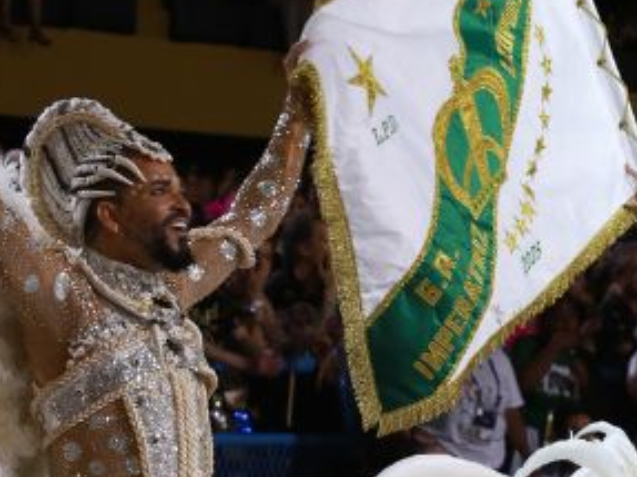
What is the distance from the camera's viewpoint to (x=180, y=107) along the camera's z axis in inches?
772

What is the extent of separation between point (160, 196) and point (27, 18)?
41.7 feet

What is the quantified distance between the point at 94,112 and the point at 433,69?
139cm

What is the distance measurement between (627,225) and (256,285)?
5699 millimetres

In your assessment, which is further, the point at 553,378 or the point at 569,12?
the point at 553,378

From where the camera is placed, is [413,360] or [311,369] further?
[311,369]

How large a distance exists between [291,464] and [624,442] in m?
5.64

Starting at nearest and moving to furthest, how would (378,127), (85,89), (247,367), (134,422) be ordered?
(134,422)
(378,127)
(247,367)
(85,89)

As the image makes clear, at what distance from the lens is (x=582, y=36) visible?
23.4 ft

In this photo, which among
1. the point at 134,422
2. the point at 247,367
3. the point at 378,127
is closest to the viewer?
the point at 134,422

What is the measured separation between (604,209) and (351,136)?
780 millimetres

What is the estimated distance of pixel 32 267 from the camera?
5.40 meters

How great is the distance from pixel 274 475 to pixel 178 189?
22.2 feet

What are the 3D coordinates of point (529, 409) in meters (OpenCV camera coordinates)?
(0.97, 0.78, 12.66)

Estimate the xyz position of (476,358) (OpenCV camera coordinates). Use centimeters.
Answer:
(38, 29, 670)

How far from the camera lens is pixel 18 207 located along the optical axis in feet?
18.4

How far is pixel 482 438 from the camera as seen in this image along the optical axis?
11546 millimetres

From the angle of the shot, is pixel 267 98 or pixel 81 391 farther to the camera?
pixel 267 98

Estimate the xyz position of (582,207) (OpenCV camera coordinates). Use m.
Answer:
(0.66, -0.08, 6.94)

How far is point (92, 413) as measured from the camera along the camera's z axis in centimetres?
533

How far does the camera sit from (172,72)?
19519mm

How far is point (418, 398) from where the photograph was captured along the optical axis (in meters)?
6.62

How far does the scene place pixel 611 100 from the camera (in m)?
7.03
